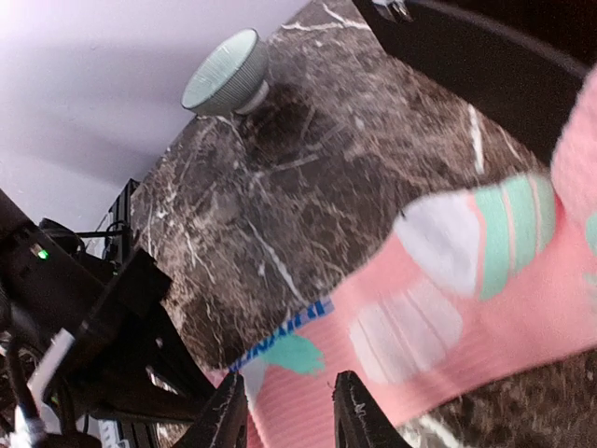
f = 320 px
From the camera's point of view, which is nearer: point 471,83 or point 298,200? Format: JSON
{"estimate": "point 471,83"}

Is point 170,311 or point 75,275 the nearer one? Format: JSON
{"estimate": "point 75,275"}

In this image, which is closer: point 38,92 or point 146,283? Format: JSON
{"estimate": "point 146,283"}

